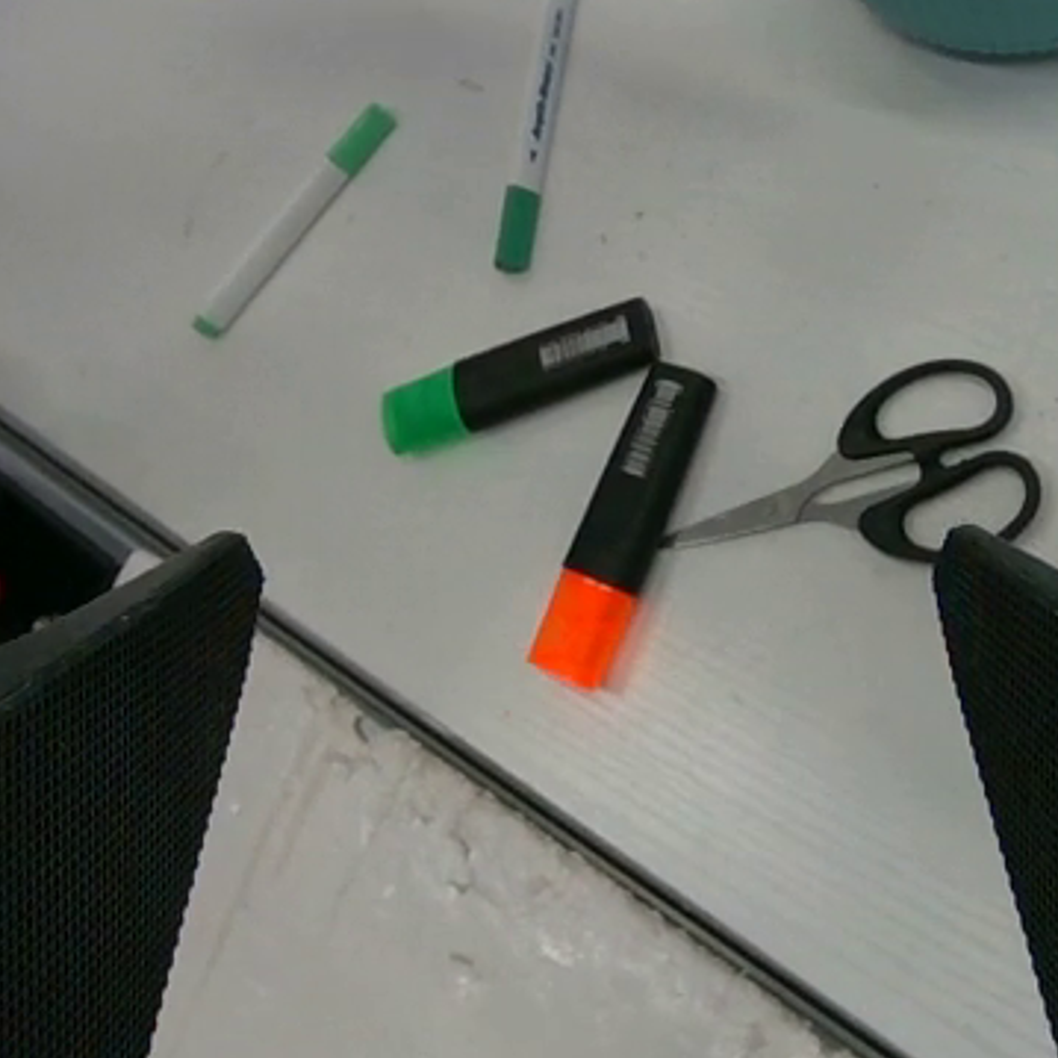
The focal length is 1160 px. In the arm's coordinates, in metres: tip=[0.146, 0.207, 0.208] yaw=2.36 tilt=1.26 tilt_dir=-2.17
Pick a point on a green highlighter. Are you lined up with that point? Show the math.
Green highlighter: pixel (520, 375)
Where the gripper would land if lowered straight down: (951, 676)
Gap right in the image ≈ -0.132 m
Gap up in the image ≈ 0.104 m
Image right, in the arm's axes = (cos(yaw), sin(yaw)) = (cos(2.36), sin(2.36)) = (-0.710, 0.704)
Image up, in the arm's axes = (-sin(yaw), cos(yaw)) = (-0.704, -0.710)
Move = gap right · image right + gap up · image up = -0.132 · (-0.710, 0.704) + 0.104 · (-0.704, -0.710) = (0.021, -0.167) m
New position = tip + move = (0.146, 0.207) + (0.021, -0.167) = (0.167, 0.040) m
Distance to move = √(0.021² + (-0.167)²) = 0.168 m
Lined up (within 0.02 m)? 0.168 ≥ 0.02, so no
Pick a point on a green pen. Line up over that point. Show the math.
Green pen: pixel (537, 122)
Where the gripper would land if lowered straight down: (951, 676)
Gap right in the image ≈ -0.131 m
Gap up in the image ≈ 0.207 m
Image right, in the arm's axes = (cos(yaw), sin(yaw)) = (cos(2.36), sin(2.36)) = (-0.710, 0.704)
Image up, in the arm's axes = (-sin(yaw), cos(yaw)) = (-0.704, -0.710)
Move = gap right · image right + gap up · image up = -0.131 · (-0.710, 0.704) + 0.207 · (-0.704, -0.710) = (-0.053, -0.239) m
New position = tip + move = (0.146, 0.207) + (-0.053, -0.239) = (0.093, -0.032) m
Distance to move = √((-0.053)² + (-0.239)²) = 0.245 m
Lined up to begin with (within 0.02 m)? 0.245 ≥ 0.02, so no
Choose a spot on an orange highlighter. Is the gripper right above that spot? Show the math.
Orange highlighter: pixel (623, 526)
Where the gripper would land if lowered straight down: (951, 676)
Gap right in the image ≈ -0.093 m
Gap up in the image ≈ 0.048 m
Image right, in the arm's axes = (cos(yaw), sin(yaw)) = (cos(2.36), sin(2.36)) = (-0.710, 0.704)
Image up, in the arm's axes = (-sin(yaw), cos(yaw)) = (-0.704, -0.710)
Move = gap right · image right + gap up · image up = -0.093 · (-0.710, 0.704) + 0.048 · (-0.704, -0.710) = (0.032, -0.100) m
New position = tip + move = (0.146, 0.207) + (0.032, -0.100) = (0.178, 0.107) m
Distance to move = √(0.032² + (-0.100)²) = 0.105 m
Lined up (within 0.02 m)? 0.105 ≥ 0.02, so no
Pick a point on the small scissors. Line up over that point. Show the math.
Small scissors: pixel (894, 484)
Where the gripper would land if lowered straight down: (951, 676)
Gap right in the image ≈ -0.012 m
Gap up in the image ≈ 0.054 m
Image right, in the arm's axes = (cos(yaw), sin(yaw)) = (cos(2.36), sin(2.36)) = (-0.710, 0.704)
Image up, in the arm's axes = (-sin(yaw), cos(yaw)) = (-0.704, -0.710)
Move = gap right · image right + gap up · image up = -0.012 · (-0.710, 0.704) + 0.054 · (-0.704, -0.710) = (-0.029, -0.047) m
New position = tip + move = (0.146, 0.207) + (-0.029, -0.047) = (0.117, 0.160) m
Distance to move = √((-0.029)² + (-0.047)²) = 0.055 m
Lined up to begin with (within 0.02 m)? 0.055 ≥ 0.02, so no
